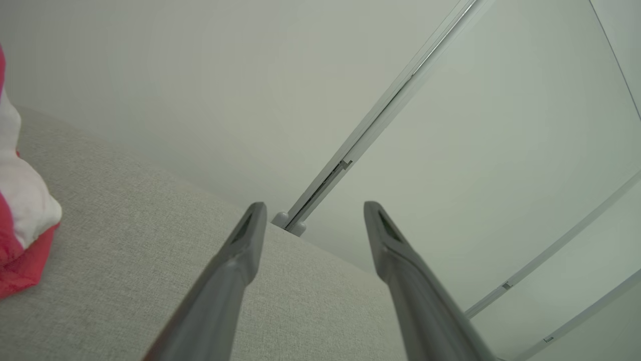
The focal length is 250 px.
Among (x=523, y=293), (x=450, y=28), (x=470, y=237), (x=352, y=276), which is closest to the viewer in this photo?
(x=352, y=276)

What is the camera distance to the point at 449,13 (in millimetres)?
605

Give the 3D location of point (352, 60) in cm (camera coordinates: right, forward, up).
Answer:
(8.1, 62.6, 33.7)

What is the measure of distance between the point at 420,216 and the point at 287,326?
2.383 feet

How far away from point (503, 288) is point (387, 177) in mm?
824

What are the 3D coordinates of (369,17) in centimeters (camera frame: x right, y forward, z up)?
(11.8, 58.6, 42.4)

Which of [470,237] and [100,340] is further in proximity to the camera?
[470,237]

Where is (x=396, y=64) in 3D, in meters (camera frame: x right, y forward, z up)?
(0.201, 0.646, 0.337)

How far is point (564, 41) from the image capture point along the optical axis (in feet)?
2.161

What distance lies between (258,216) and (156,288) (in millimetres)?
198

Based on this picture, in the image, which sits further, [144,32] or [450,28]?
[450,28]

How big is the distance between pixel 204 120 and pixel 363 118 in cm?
43.2

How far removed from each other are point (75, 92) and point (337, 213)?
2.529 ft

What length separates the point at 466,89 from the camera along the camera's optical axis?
0.696 meters

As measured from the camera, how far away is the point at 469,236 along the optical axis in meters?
0.963

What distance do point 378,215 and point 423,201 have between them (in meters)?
0.831

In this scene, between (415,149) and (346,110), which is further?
(415,149)

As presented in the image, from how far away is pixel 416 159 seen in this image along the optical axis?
777 mm

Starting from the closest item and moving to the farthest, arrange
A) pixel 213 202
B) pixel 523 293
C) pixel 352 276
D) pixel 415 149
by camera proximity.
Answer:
pixel 213 202
pixel 352 276
pixel 415 149
pixel 523 293

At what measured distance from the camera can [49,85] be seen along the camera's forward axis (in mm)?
544

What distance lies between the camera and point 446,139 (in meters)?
0.759

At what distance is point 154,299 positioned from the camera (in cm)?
21.4

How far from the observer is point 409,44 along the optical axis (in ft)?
2.059
